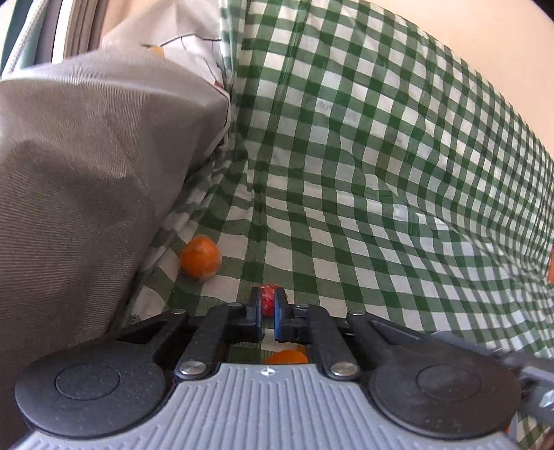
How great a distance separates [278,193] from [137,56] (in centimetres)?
28.0

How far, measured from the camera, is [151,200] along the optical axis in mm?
169

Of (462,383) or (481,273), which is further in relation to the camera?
(481,273)

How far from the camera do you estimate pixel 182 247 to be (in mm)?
231

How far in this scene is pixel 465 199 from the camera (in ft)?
1.676

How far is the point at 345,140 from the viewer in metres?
0.450

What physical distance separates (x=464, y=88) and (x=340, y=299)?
581 millimetres

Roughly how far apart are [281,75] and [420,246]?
401 mm

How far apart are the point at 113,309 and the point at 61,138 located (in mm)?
107

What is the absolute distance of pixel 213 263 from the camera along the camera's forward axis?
0.721ft

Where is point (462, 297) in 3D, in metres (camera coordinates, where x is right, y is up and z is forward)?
(0.327, -0.113, 0.336)

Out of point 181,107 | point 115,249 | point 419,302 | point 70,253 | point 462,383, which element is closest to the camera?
point 462,383

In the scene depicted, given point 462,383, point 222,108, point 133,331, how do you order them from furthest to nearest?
point 222,108 > point 133,331 > point 462,383

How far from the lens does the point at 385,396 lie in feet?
0.147

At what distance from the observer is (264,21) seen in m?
0.360

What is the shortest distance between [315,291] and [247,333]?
172 millimetres

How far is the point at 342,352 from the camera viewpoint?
0.219ft

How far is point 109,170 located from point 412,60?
1.869ft

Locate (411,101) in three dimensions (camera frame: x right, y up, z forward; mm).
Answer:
(290, 264, 423)

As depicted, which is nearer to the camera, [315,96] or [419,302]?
[419,302]

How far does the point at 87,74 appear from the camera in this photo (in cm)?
12.4

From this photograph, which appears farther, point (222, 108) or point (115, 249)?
point (222, 108)

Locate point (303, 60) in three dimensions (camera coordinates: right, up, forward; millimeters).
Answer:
(60, 309, 392)
